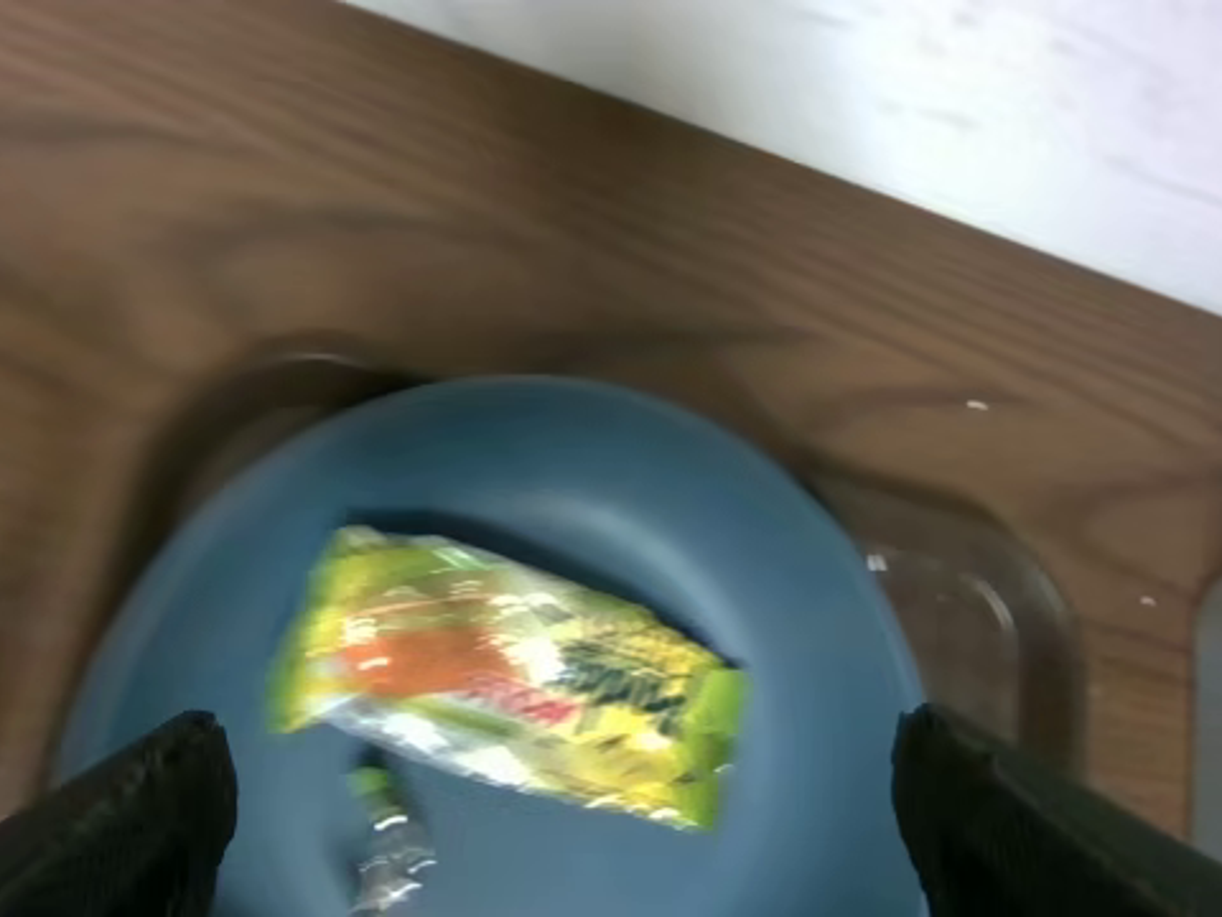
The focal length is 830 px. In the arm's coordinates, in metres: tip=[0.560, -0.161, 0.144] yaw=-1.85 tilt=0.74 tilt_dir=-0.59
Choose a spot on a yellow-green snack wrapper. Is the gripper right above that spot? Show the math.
Yellow-green snack wrapper: at (512, 676)
Going straight down, the gripper lands at: (424, 702)
Error right in the picture ≈ 0.022 m
Error up in the picture ≈ 0.007 m
Picture right, in the arm's axes = (cos(yaw), sin(yaw)) = (cos(-1.85), sin(-1.85)) = (-0.276, -0.961)
Picture up, in the arm's axes = (-sin(yaw), cos(yaw)) = (0.961, -0.276)
Move = error right × picture right + error up × picture up = 0.022 × (-0.276, -0.961) + 0.007 × (0.961, -0.276) = (0.001, -0.023) m
New position = tip + move = (0.560, -0.161) + (0.001, -0.023) = (0.561, -0.184) m
Length of the move = √(0.001² + (-0.023)²) = 0.023 m
Lined up (within 0.02 m)? 0.023 ≥ 0.02, so no
